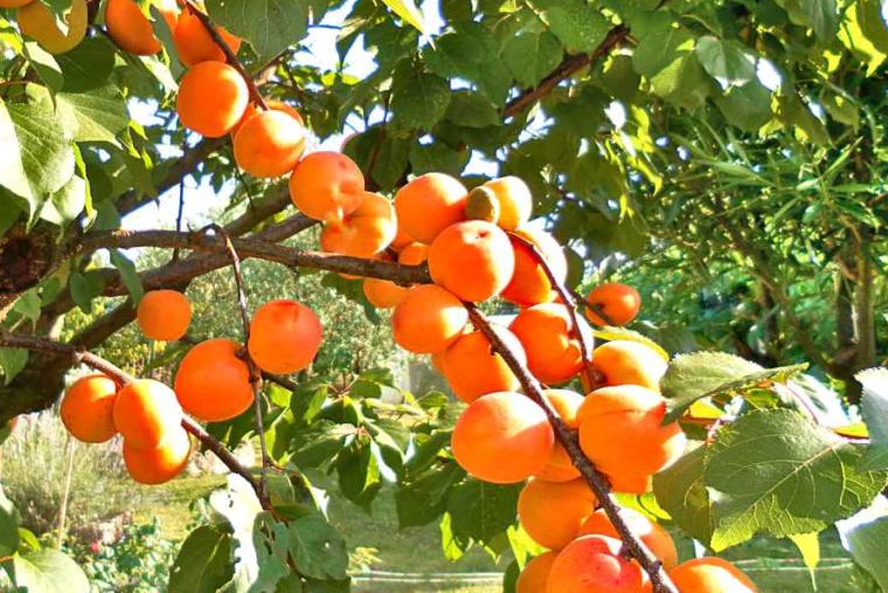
range to the apricot seen at [629, 431]: 651 millimeters
the apricot seen at [629, 431] width estimate: 45 millimeters
